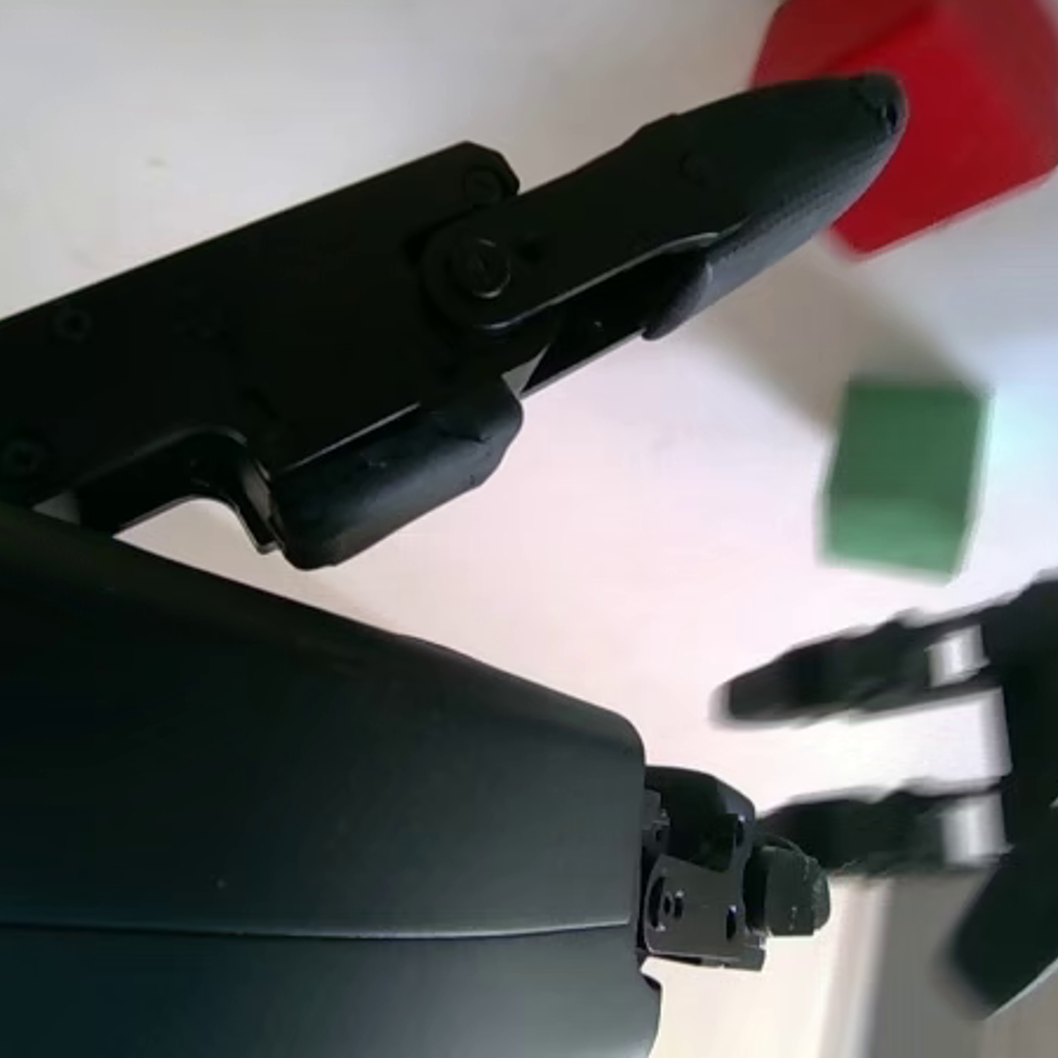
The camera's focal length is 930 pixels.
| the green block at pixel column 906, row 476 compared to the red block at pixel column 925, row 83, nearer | red block |
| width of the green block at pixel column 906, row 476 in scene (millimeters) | 46 |
